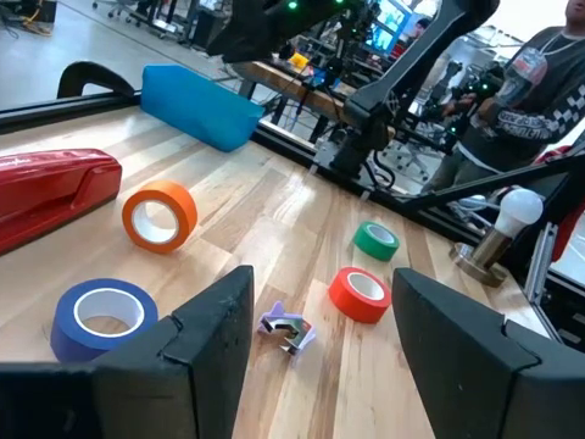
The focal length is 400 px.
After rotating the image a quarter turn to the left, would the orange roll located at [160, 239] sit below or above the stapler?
above

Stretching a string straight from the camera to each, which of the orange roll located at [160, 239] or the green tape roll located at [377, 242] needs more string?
the green tape roll

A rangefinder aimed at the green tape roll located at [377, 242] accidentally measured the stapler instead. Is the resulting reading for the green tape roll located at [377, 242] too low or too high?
too low

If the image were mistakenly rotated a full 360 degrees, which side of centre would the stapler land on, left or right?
left

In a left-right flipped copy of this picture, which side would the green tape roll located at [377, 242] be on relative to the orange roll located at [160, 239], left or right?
left

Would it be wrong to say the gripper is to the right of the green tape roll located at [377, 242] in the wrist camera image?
yes

